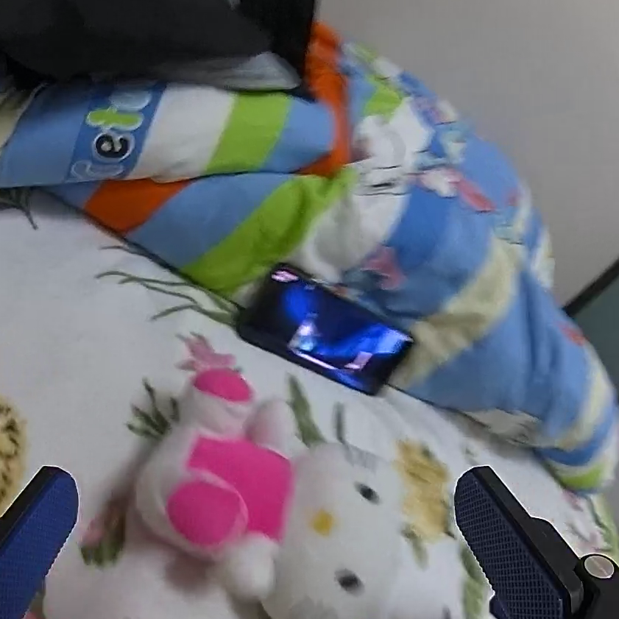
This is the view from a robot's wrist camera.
### To focus on the lit phone instead of the white Hello Kitty plush, should a photographer set the lens farther or nearer?
farther

### Suppose a haze effect is added that grows stronger toward the top of the picture; which of the lit phone or the white Hello Kitty plush looks hazier?
the lit phone

